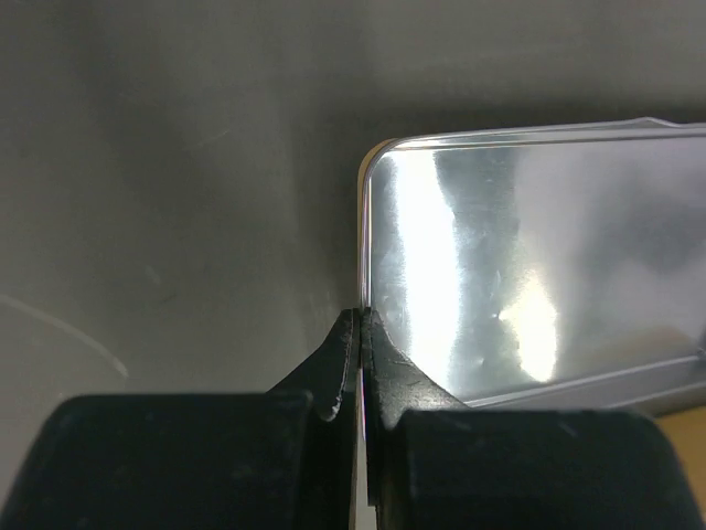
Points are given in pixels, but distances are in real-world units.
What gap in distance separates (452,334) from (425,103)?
0.298ft

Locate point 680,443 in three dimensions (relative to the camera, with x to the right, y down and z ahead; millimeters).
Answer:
(162, 89, 215)

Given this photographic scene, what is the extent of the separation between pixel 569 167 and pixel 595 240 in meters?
0.035

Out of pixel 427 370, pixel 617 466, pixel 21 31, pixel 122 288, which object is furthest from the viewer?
pixel 427 370

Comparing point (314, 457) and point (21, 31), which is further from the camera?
point (21, 31)

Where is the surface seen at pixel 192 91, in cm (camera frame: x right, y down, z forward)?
(-5.2, -5.5, 13.4)

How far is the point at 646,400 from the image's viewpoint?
212mm

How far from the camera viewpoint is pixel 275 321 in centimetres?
17.2

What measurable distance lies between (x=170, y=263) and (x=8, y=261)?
53 mm

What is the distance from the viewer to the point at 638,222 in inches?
6.76

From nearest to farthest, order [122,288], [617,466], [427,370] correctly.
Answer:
1. [617,466]
2. [122,288]
3. [427,370]

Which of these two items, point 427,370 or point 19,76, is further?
point 427,370

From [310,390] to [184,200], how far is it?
0.096 metres

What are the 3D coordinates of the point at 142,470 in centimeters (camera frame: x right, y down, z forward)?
(-1.6, 1.5, 3.1)

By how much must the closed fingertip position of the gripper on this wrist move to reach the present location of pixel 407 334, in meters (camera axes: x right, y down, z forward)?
(0.019, 0.008, 0.024)

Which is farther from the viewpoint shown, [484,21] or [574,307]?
[574,307]

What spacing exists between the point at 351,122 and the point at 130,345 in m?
0.119

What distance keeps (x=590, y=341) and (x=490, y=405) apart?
0.190 meters

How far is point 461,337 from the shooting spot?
0.590 ft

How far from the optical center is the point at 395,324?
0.559 ft

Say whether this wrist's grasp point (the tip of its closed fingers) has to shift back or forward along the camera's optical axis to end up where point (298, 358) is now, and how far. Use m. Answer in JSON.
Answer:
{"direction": "forward", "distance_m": 0.031}

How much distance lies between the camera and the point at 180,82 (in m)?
0.133

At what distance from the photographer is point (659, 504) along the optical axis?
0.095 feet

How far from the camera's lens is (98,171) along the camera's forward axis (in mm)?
140

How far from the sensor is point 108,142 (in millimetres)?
137

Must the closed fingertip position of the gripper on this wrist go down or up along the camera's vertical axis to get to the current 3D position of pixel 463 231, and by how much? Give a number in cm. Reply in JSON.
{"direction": "up", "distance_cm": 3.2}

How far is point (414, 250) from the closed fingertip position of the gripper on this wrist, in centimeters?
3.3
